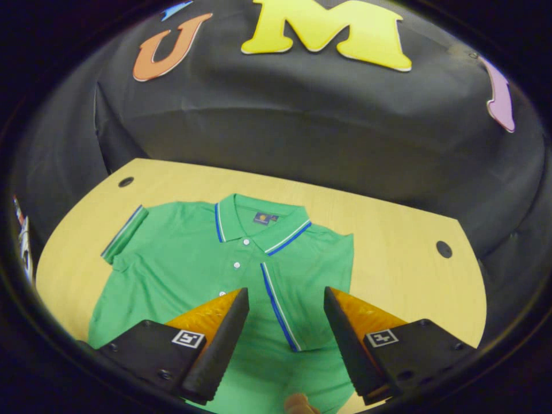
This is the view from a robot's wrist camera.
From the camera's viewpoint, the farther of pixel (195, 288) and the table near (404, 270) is the table near (404, 270).
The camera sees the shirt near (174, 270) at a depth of 8.4 in.
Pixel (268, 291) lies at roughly 8.4 in from the camera.
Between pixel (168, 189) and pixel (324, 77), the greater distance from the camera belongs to pixel (168, 189).
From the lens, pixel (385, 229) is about 13.0 in away.
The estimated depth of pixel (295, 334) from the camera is 6.3 in.
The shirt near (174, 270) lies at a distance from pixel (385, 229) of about 15.2 in.
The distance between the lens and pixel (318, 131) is 13.7 in.
